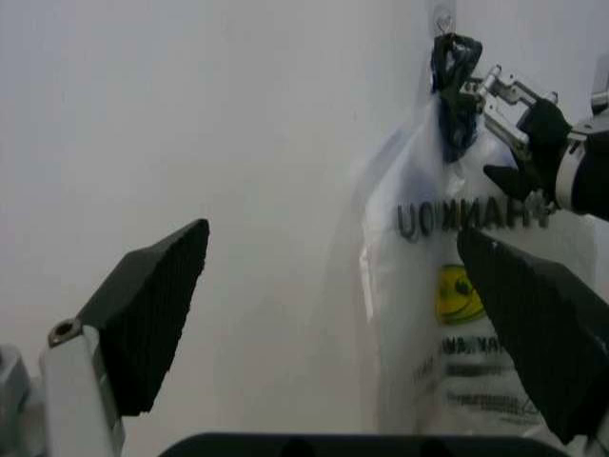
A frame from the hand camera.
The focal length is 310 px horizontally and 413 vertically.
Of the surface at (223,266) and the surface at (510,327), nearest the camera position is the surface at (510,327).
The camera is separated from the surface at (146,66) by 36.9 centimetres.
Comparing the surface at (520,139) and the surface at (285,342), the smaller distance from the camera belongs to the surface at (520,139).
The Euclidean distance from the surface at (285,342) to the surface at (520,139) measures 33.7 centimetres.
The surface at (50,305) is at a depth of 37.3 centimetres.
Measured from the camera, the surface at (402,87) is 42.1 centimetres away.
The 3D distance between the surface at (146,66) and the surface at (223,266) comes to 20.5 centimetres.
